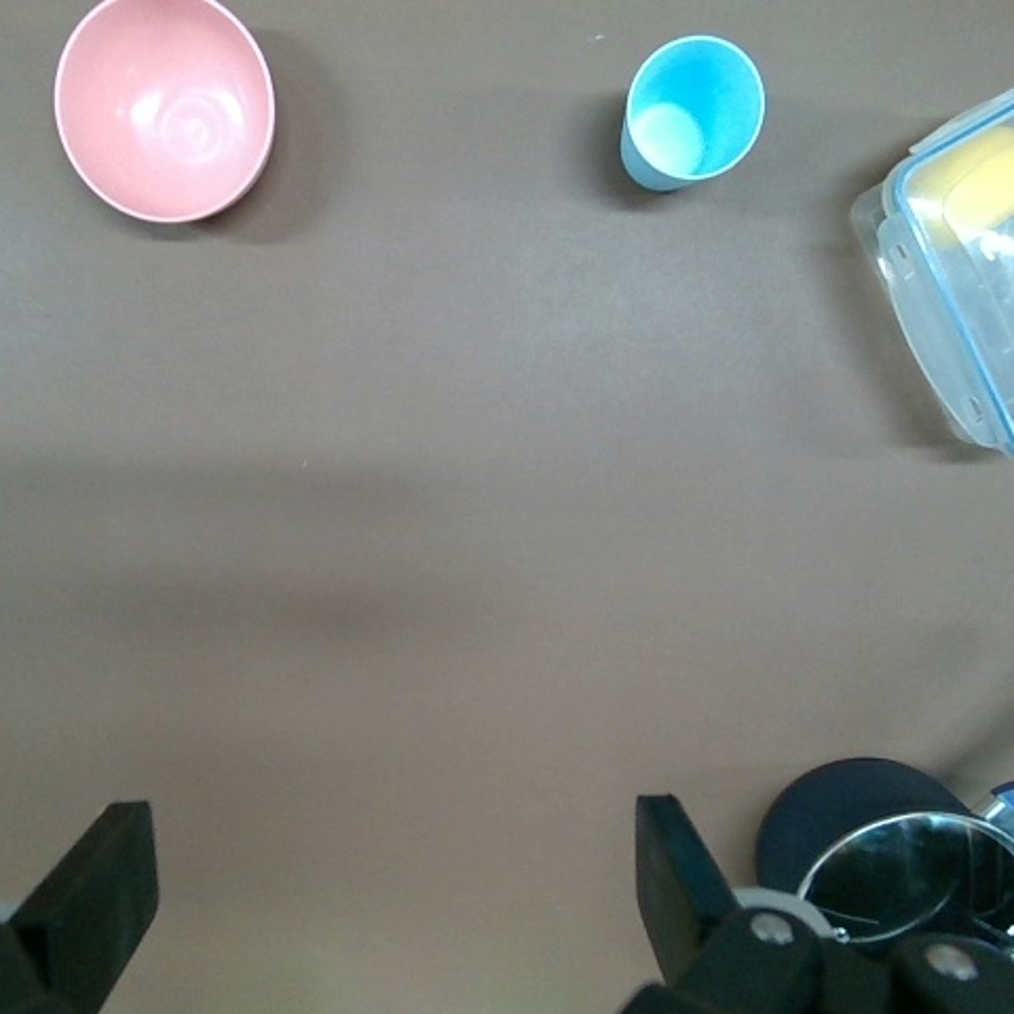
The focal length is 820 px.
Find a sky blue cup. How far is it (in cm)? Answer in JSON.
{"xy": [698, 100], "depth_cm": 50.5}
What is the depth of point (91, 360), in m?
0.566
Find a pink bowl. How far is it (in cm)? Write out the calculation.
Pixel: (163, 89)
Edges: (55, 110), (273, 110)
Span in the image = 273 − 55 = 218 px
True span ≈ 13.1 cm
Distance = focal length × true span ÷ span in the image = 820 × 13.1 ÷ 218 = 49.3 cm
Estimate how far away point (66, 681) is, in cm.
60.8
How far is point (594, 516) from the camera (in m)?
0.574
